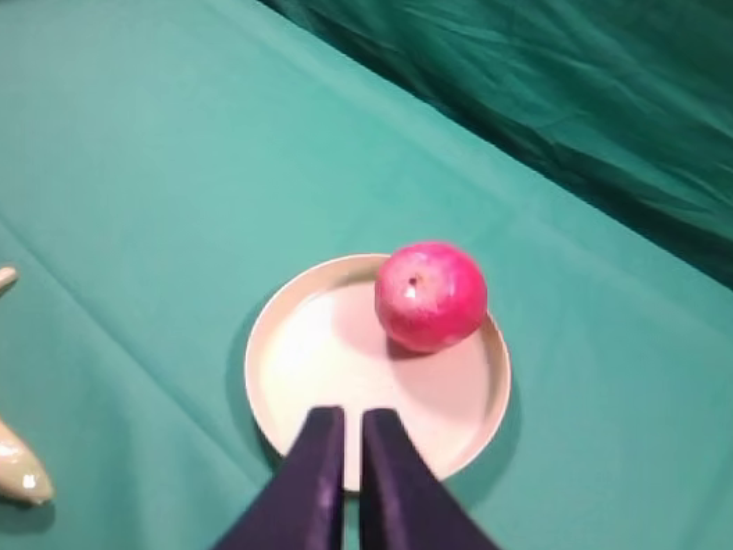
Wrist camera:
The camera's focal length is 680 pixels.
Q1. Find the apple. Give the pixel, then the depth in inches. Format: JSON
A1. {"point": [432, 297], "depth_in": 16.7}

